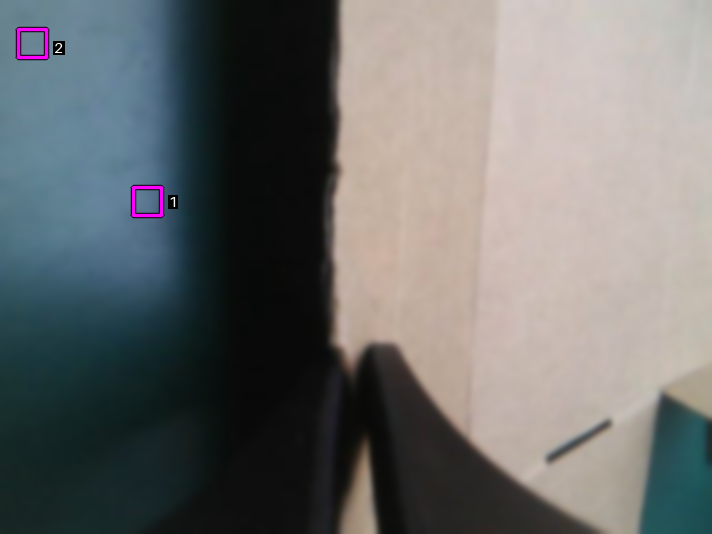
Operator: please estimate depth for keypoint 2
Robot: 0.097 m
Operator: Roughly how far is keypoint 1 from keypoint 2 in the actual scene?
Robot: 0.034 m
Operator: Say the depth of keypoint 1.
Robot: 0.112 m
